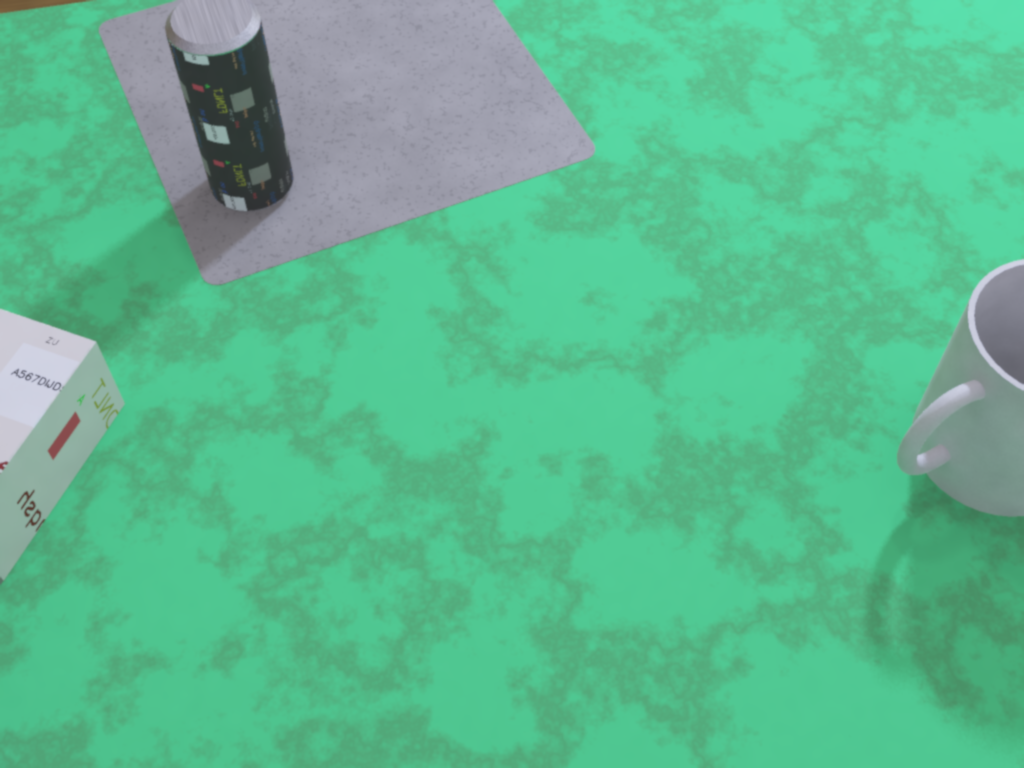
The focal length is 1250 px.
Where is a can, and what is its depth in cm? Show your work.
Position in the image: (231, 101)
Endpoints: (188, 112), (276, 93)
Apparent size = √((276 − 188)² + (112 − 93)²) = 90 px
Real size ≈ 5.2 cm
Depth = focal length × real size / apparent size = 1250 × 5.2 / 90 = 72.2 cm
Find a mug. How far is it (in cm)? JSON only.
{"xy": [983, 399], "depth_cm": 61.0}
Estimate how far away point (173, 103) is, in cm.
84.8
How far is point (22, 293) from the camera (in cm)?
75.5
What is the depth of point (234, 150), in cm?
74.2
